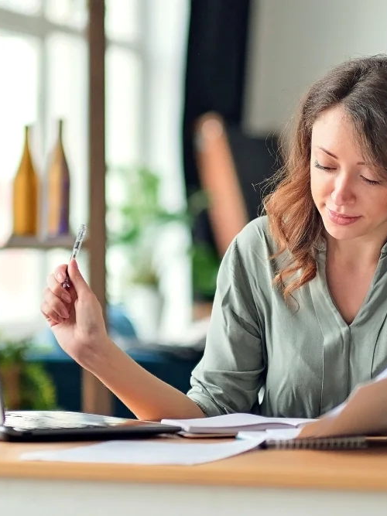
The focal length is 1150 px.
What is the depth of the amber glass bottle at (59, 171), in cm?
342.0
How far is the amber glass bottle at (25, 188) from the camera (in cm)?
341.0
